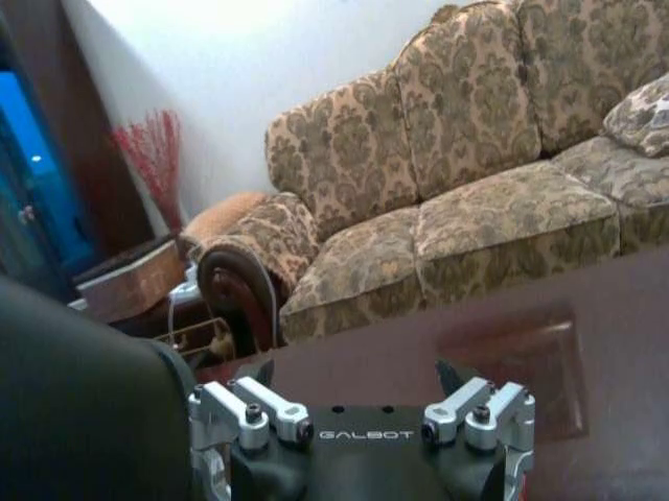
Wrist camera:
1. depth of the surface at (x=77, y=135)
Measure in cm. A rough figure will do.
207 cm.
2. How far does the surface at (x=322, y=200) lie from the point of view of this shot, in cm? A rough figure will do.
173 cm.
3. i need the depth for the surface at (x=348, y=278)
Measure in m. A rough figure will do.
1.19 m.
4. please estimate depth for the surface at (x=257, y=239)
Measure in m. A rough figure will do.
1.36 m.
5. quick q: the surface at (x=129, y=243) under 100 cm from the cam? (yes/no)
No.
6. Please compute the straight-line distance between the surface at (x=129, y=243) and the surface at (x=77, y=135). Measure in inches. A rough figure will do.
23 in.
